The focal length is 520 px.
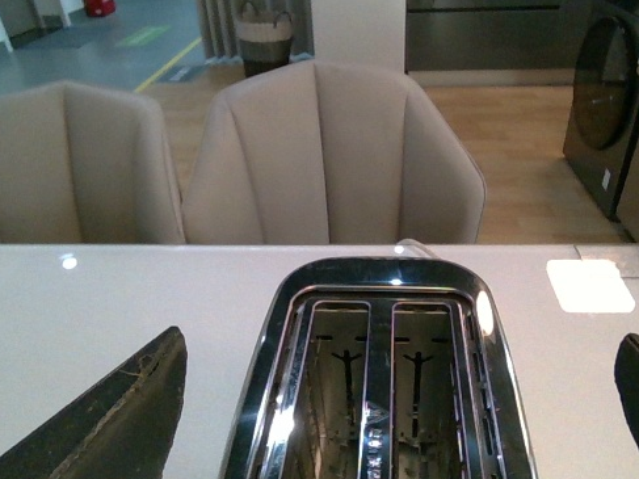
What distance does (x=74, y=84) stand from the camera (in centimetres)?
88.1

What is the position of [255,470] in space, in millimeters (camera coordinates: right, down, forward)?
(-30, 109, 250)

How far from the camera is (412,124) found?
2.809 feet

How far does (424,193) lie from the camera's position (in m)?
0.873

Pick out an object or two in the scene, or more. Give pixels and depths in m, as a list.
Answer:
- chrome-topped white toaster (375,284): 0.349 m

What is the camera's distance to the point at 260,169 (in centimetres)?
86.7

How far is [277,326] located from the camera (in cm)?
33.5

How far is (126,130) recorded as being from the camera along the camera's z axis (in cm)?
83.7

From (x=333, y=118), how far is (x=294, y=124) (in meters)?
0.067

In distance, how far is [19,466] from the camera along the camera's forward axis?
0.224 ft

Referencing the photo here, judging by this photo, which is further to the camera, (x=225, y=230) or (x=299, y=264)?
(x=225, y=230)

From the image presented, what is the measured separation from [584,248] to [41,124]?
2.817 feet

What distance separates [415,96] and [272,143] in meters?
0.250

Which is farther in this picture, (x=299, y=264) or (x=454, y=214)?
(x=454, y=214)

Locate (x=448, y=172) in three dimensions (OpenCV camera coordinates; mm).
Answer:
(211, -110, 841)

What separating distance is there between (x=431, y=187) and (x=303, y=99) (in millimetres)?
258

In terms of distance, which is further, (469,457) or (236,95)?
(236,95)

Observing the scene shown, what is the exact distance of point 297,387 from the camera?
294 millimetres
